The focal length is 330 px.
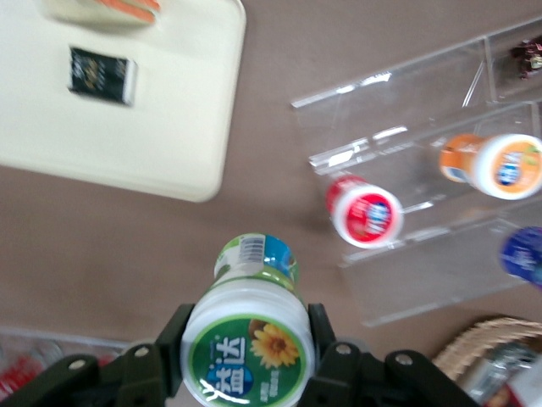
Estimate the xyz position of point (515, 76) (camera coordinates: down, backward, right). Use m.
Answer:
(-0.159, -0.404, 0.301)

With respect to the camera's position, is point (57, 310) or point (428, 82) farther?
point (57, 310)

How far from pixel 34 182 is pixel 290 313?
0.48 meters

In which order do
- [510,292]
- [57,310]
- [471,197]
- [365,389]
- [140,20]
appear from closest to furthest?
1. [365,389]
2. [140,20]
3. [471,197]
4. [510,292]
5. [57,310]

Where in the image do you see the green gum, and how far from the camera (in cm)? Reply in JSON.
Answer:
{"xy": [251, 332], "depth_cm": 12.4}

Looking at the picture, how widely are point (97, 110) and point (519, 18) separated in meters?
0.54

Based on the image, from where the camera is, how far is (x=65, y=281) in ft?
1.59

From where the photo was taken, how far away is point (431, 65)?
0.41 m

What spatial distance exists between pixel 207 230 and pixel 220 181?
0.07 metres

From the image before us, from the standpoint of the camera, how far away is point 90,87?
1.297 feet

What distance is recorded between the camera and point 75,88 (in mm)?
396

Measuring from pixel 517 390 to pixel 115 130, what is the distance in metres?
0.62

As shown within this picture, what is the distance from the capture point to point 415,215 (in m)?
0.45

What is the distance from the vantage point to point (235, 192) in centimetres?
44.9

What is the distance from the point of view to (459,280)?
1.518 ft

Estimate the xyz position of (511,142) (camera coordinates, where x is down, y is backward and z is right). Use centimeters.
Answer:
(-5.0, -26.3, 19.2)

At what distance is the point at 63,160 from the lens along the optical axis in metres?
0.45

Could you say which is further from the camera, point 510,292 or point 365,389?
point 510,292
